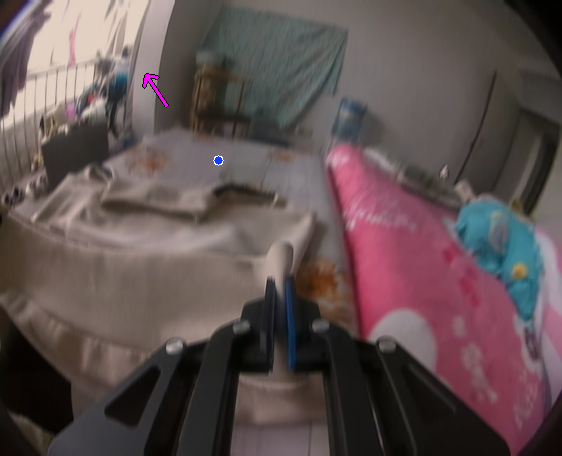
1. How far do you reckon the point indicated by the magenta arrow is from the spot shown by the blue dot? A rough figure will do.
Around 155 cm
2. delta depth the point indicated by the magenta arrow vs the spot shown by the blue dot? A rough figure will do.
Around 64 cm
